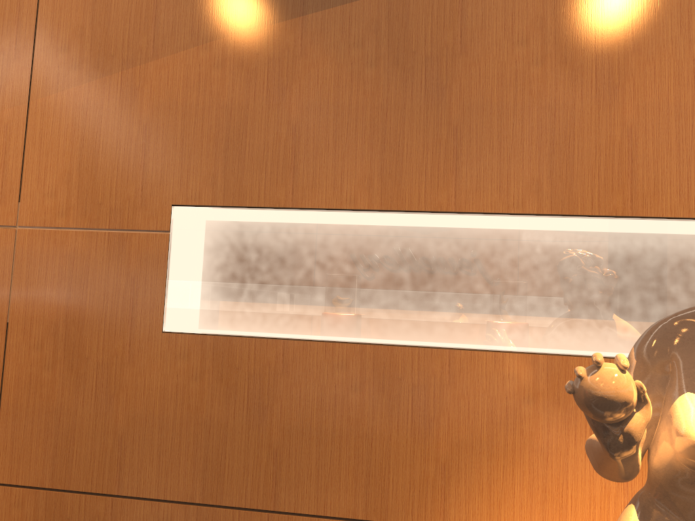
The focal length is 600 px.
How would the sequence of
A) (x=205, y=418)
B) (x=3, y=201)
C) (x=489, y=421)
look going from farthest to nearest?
(x=3, y=201) → (x=205, y=418) → (x=489, y=421)

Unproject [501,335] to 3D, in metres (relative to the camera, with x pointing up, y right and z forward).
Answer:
(-0.22, 0.45, 1.76)

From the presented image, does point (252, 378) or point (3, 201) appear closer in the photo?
point (252, 378)

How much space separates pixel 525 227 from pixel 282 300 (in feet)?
2.50

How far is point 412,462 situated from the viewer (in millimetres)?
1754

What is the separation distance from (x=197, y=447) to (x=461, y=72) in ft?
4.61

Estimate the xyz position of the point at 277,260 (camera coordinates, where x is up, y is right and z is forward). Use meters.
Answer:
(0.00, -0.22, 1.87)

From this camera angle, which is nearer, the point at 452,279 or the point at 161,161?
the point at 452,279

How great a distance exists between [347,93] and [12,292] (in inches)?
50.1

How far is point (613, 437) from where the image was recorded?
0.95 meters

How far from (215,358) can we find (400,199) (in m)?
0.75

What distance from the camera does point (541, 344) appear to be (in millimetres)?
1738

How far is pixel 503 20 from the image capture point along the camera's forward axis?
1831 millimetres

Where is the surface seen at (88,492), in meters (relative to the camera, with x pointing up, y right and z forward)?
(-0.73, -0.81, 1.88)

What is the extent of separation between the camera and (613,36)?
1.78m

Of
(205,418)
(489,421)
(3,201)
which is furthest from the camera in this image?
(3,201)

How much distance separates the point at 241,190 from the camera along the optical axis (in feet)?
6.24

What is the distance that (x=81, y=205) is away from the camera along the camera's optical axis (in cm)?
197

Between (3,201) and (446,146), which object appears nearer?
(446,146)

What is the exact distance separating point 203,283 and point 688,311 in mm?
1332

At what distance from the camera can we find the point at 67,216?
6.49 feet

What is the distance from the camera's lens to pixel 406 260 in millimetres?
1813

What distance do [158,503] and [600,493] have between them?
4.27 feet
